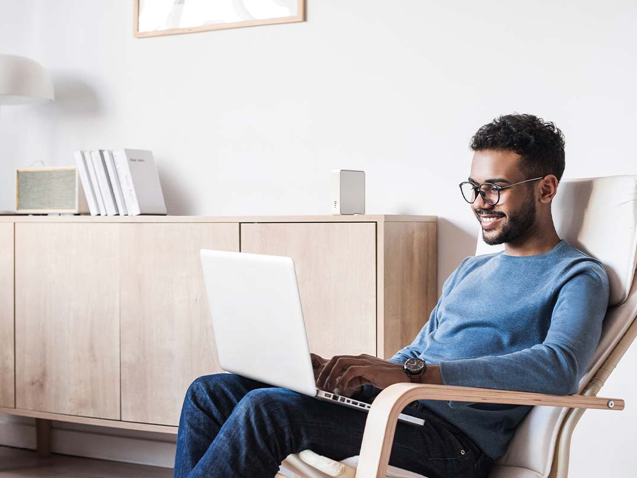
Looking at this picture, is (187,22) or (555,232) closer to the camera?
(555,232)

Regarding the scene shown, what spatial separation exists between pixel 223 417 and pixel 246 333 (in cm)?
20

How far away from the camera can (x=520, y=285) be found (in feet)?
5.52

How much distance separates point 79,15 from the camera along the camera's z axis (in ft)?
10.2

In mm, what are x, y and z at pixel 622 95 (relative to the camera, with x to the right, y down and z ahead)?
(903, -424, 2342)

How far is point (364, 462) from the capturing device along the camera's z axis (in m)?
1.35

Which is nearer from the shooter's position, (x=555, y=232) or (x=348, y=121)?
(x=555, y=232)

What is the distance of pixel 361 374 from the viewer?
1.46m

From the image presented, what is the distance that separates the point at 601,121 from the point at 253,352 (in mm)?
1380

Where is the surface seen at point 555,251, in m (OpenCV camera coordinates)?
(0.51, 0.03, 1.70)

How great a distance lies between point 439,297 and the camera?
2.59 m

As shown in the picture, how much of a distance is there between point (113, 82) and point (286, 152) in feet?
2.61

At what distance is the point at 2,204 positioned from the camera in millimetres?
3234

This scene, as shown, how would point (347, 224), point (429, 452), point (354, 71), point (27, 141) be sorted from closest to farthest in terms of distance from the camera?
point (429, 452) < point (347, 224) < point (354, 71) < point (27, 141)

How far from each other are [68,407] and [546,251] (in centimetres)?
176

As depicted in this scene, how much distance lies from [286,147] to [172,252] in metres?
0.57

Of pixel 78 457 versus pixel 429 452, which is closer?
pixel 429 452

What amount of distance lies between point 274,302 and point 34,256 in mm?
1567

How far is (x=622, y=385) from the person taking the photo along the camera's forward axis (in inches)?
93.0

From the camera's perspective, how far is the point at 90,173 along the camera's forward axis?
9.12 ft

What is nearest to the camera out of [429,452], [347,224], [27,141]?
[429,452]

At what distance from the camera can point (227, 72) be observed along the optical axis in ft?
9.45

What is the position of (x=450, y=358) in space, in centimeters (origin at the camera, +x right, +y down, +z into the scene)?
(29, 26, 173)
